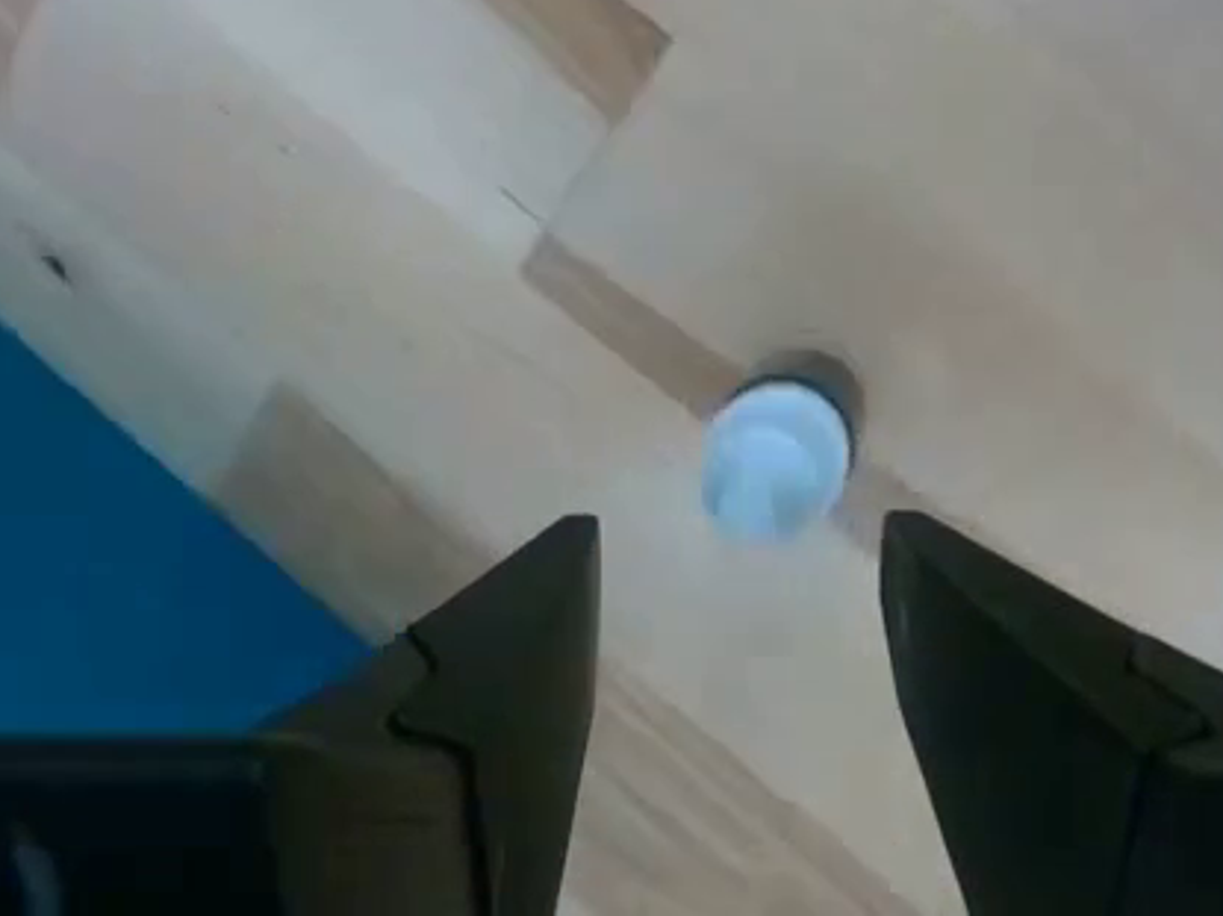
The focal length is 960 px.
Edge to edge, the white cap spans 18 millimeters.
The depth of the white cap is 119 millimeters.
